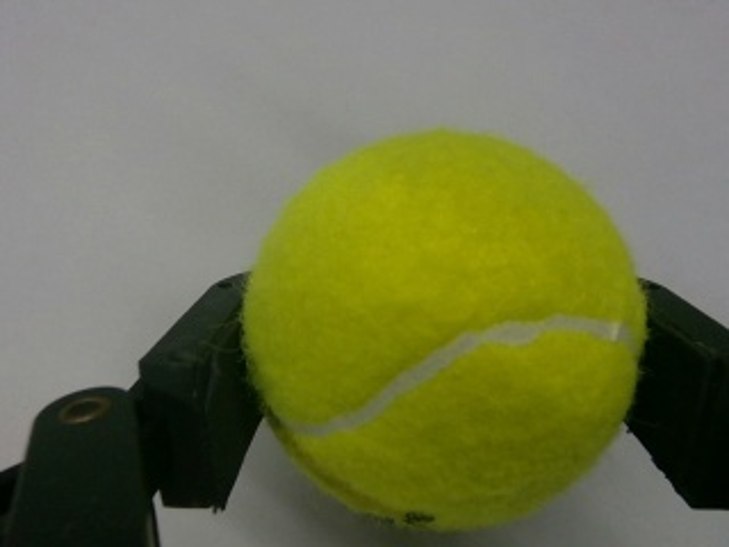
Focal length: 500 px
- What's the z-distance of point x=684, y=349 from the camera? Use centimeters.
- About 7.3 cm
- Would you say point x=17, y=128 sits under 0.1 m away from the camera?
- Nope
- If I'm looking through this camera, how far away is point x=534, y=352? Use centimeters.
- About 6.1 cm
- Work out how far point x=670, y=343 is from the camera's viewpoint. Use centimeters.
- About 7.6 cm
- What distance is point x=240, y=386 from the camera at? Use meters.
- About 0.080 m
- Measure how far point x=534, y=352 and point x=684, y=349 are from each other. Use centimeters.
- About 3.0 cm
